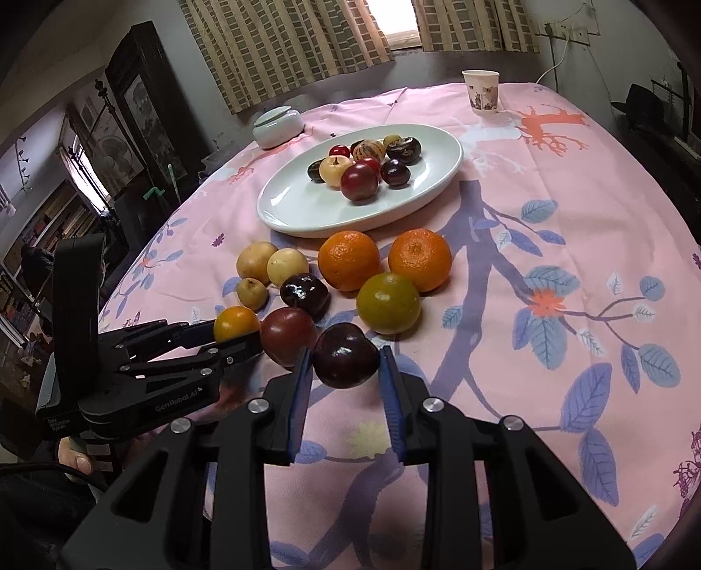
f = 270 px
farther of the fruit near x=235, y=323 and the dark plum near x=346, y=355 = fruit
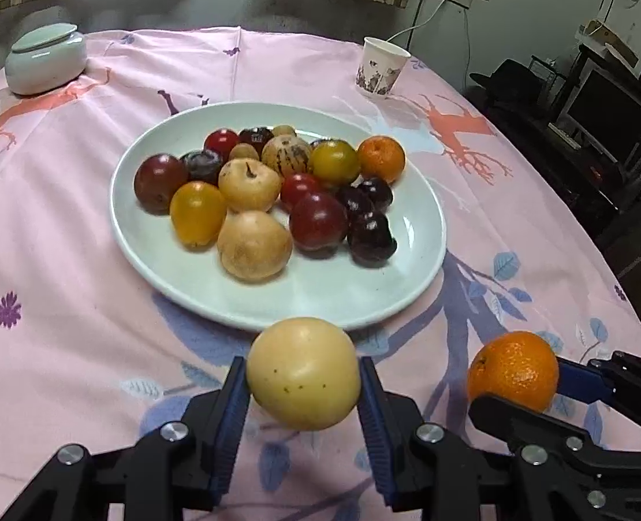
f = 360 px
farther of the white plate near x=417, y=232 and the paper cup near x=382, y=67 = paper cup
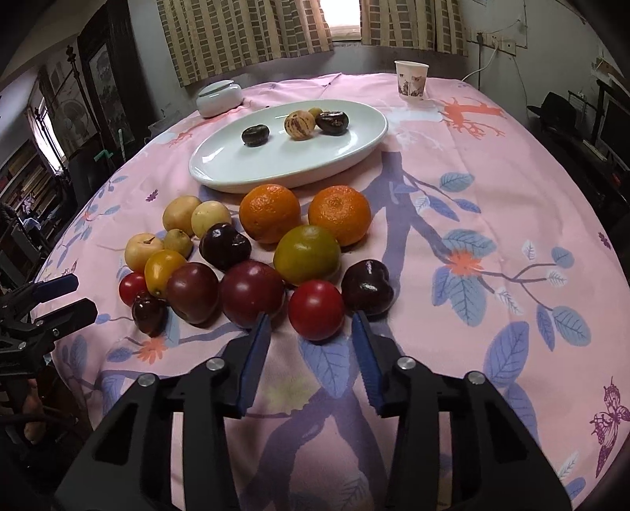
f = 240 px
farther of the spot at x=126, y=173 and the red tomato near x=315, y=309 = spot at x=126, y=173
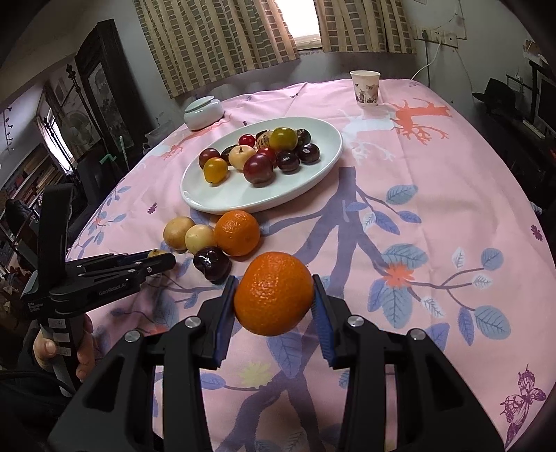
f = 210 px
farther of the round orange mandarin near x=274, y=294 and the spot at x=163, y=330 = spot at x=163, y=330
